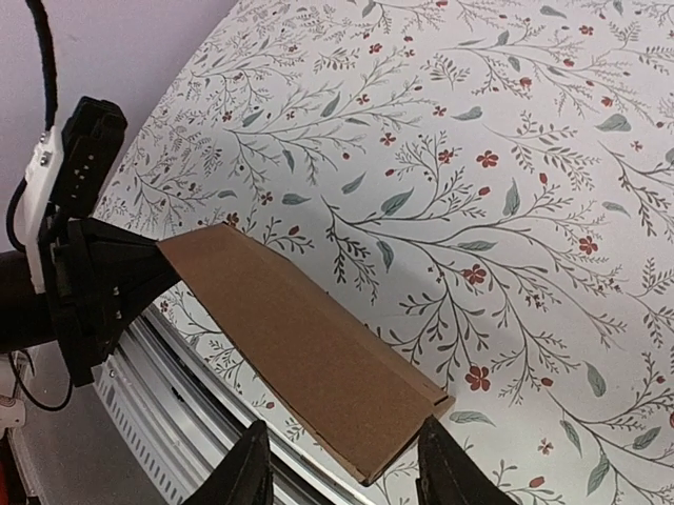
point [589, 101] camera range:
240 millimeters
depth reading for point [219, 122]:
438 millimeters
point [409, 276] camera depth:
267 millimeters
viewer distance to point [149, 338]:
372 millimeters
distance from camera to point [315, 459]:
251 millimeters
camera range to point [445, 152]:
285 millimeters
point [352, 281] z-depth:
286 millimeters
